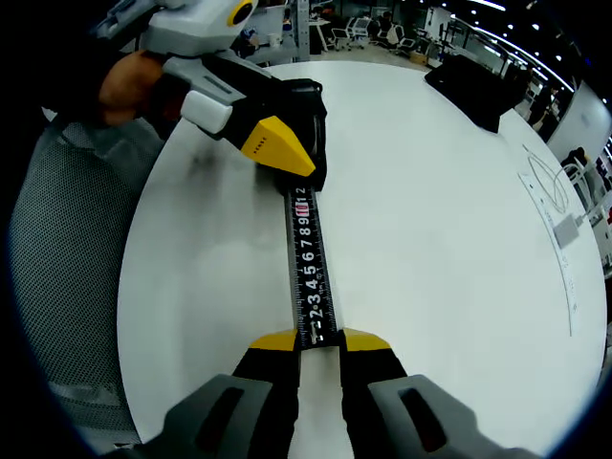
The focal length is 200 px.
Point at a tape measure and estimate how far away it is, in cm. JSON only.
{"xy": [311, 292], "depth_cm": 12.4}
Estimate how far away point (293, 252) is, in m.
0.138
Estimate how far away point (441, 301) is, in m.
0.130
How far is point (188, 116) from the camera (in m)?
0.099
